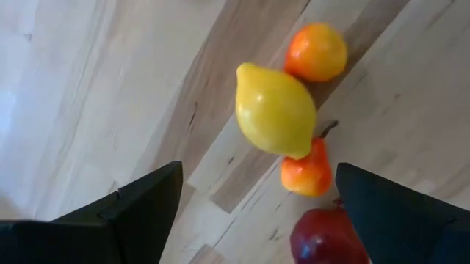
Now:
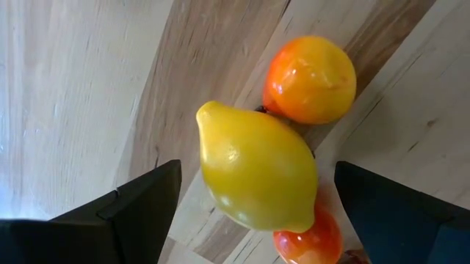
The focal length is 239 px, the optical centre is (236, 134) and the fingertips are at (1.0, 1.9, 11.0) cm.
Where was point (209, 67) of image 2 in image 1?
[248, 41]
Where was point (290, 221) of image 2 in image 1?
[295, 149]
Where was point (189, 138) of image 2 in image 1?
[222, 97]
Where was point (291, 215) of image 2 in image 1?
[295, 145]
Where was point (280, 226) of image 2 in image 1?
[288, 152]
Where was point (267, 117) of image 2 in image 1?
[286, 74]
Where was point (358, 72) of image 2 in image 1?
[350, 53]
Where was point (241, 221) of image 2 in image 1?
[262, 145]
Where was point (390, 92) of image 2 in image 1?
[371, 69]
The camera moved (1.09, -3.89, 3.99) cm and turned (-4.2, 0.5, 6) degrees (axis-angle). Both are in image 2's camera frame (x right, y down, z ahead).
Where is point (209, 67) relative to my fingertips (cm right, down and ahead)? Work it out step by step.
Match in image 1: (248, 41)
Lens distortion: small
Without the rotation = (248, 41) rotated by (4.2, -0.5, -6) degrees = (235, 20)
Shift in y = 20 - 67 = -47 px
Pixels from centre = 20 - 134 = -114 px
Depth = (focal length * move down - pixels from centre * move ahead) / shift = (239 * (-3.89) - (-114) * 3.99) / (-47) = (-929.71 - (-454.86)) / (-47) = -474.85 / (-47) = 10.1 cm
Right of the camera = (x - centre x) * depth / focal length = (209 - 236) * 10.1 / 239 = -1.1 cm
Down from the camera = (y - centre y) * depth / focal length = (67 - 134) * 10.1 / 239 = -2.8 cm
Offset = (right, down, depth) - fingertips = (-1.1, -2.8, 10.1) - (1.0, 1.9, 11.0) = (-2.1, -4.7, -0.9) cm
Between the fingers? no
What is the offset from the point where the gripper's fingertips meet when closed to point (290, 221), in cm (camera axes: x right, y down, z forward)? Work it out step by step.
Match in image 1: (295, 149)
Lens distortion: small
Without the rotation = (295, 149) rotated by (4.2, -0.5, -6) degrees = (293, 125)
Shift in y = 125 - 221 = -96 px
Pixels from centre = 125 - 134 = -9 px
Depth = (focal length * move down - pixels from centre * move ahead) / shift = (239 * (-3.89) - (-9) * 3.99) / (-96) = (-929.71 - (-35.91)) / (-96) = -893.8 / (-96) = 9.3 cm
Right of the camera = (x - centre x) * depth / focal length = (290 - 236) * 9.3 / 239 = 2.1 cm
Down from the camera = (y - centre y) * depth / focal length = (221 - 134) * 9.3 / 239 = 3.4 cm
Offset = (right, down, depth) - fingertips = (2.1, 3.4, 9.3) - (1.0, 1.9, 11.0) = (1.1, 1.5, -1.7) cm
Between the fingers? yes
